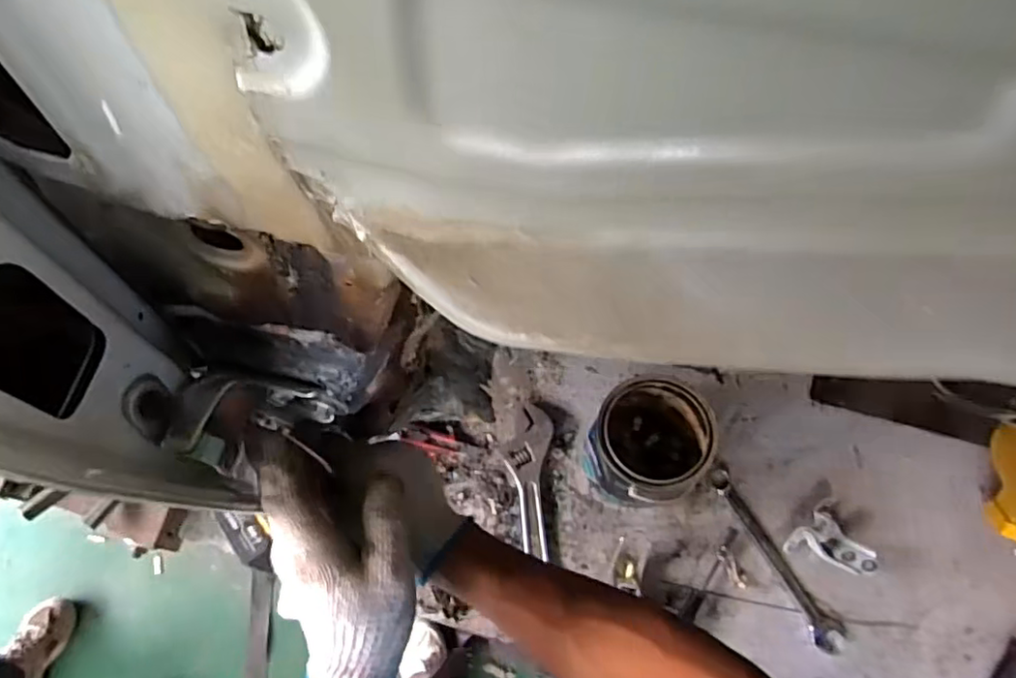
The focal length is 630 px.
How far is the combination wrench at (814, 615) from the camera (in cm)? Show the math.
Edge pixels: (710, 476), (841, 649)
Physical size parallel to the image plane ≈ 31.3 cm
Size in pixels = sqrt((841 - 710)^2 + (649 - 476)^2) = 217 px
Distance = focal length * physical size / size in pixels = 630 * 31.3 / 217 = 90.9 cm
